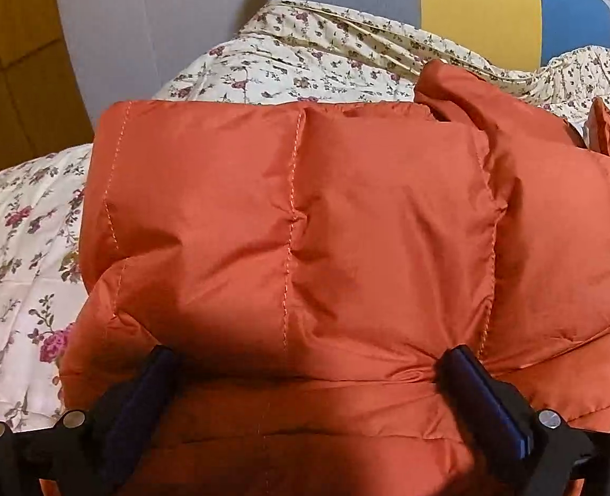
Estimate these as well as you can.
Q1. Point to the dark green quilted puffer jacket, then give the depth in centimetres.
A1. I don't see the dark green quilted puffer jacket anywhere in the frame.

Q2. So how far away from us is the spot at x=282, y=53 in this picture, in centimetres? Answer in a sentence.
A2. The scene depth at the spot at x=282, y=53 is 57.1 cm.

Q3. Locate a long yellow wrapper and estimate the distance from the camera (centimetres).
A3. This image doesn't seem to have a long yellow wrapper in it.

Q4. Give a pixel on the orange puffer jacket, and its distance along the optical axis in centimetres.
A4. x=366, y=225, 10.6 cm

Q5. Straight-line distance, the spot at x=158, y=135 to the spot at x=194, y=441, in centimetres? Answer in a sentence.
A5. Between the spot at x=158, y=135 and the spot at x=194, y=441, the distance is 10.5 cm.

